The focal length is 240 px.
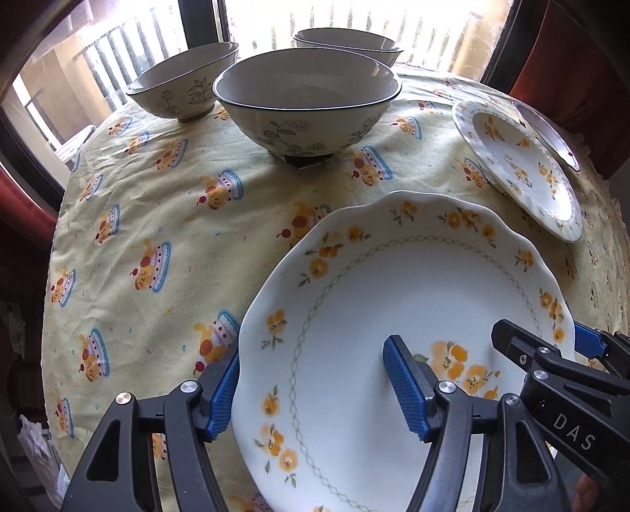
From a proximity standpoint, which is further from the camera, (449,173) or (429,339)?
(449,173)

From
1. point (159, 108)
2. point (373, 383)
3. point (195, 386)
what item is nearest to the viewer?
point (195, 386)

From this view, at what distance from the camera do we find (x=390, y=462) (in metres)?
0.094

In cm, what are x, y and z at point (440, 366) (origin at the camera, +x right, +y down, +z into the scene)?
(6.9, 5.1, 11.6)

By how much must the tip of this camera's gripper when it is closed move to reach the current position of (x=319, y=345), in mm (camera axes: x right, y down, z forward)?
(1, -2, -20)

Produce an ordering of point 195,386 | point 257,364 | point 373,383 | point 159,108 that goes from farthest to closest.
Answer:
point 159,108 → point 373,383 → point 257,364 → point 195,386

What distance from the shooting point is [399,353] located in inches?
3.81

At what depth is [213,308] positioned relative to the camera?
0.132 metres

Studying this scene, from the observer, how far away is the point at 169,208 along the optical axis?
15.7cm

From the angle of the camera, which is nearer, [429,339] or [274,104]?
[429,339]

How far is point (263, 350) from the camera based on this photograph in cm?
9.4

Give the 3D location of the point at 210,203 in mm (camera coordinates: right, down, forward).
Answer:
(-77, -52, 158)

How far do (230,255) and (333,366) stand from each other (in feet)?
0.297

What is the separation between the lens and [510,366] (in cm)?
10.8

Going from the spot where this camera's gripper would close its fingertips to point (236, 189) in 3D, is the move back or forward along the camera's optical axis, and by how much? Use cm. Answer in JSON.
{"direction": "forward", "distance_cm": 3.2}

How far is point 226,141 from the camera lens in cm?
18.4

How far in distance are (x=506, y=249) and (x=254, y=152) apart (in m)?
0.205

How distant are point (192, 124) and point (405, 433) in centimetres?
31.9

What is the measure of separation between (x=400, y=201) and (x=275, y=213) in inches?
3.13

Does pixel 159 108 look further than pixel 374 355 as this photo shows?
Yes

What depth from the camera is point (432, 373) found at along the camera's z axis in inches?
3.19

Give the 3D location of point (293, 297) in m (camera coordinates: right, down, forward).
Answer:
(-0.010, 0.010, 0.107)

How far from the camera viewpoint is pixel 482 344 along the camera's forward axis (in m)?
0.118

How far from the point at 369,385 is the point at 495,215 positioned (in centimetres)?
13.1

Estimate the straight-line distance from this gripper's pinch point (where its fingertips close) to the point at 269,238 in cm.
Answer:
6.5

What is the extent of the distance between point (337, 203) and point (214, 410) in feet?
0.459

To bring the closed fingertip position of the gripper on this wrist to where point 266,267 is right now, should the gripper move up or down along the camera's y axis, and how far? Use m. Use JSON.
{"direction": "up", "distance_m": 0.039}
